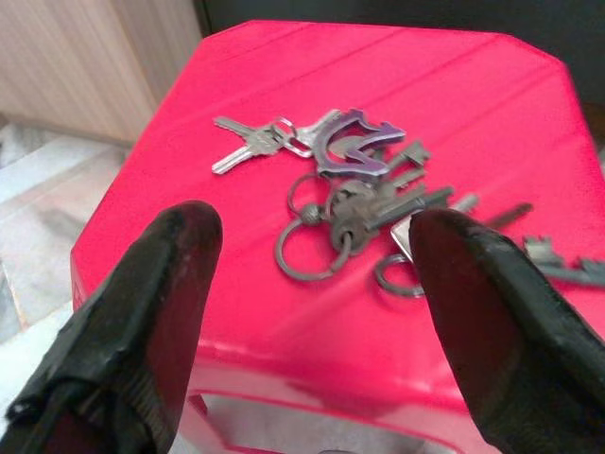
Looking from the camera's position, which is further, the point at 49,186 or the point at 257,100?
the point at 49,186

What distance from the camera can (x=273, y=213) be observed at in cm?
18.6

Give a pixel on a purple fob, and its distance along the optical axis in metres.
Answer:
(354, 143), 0.203 metres

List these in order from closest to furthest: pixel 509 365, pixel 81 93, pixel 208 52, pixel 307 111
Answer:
pixel 509 365
pixel 307 111
pixel 208 52
pixel 81 93

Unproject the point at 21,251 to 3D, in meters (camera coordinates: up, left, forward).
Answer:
(-0.060, 0.545, 0.744)

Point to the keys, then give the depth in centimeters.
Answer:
(353, 201), 17.3 centimeters

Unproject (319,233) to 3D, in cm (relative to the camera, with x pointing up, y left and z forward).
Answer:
(-0.6, -0.8, 17.8)

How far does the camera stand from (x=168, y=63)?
63.0 cm

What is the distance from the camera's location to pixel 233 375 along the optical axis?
0.507 feet

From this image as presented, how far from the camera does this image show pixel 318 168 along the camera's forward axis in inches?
7.48

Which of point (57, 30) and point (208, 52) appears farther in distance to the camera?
point (57, 30)

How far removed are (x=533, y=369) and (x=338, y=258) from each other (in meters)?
0.106

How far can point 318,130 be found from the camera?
215 millimetres

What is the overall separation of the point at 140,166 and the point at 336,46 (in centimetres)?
15.9

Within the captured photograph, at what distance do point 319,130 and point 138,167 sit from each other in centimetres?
10.2

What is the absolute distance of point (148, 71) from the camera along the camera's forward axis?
1.946ft

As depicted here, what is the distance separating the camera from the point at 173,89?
0.255m

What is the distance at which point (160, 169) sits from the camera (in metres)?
0.210

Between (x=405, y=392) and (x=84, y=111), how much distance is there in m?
0.798
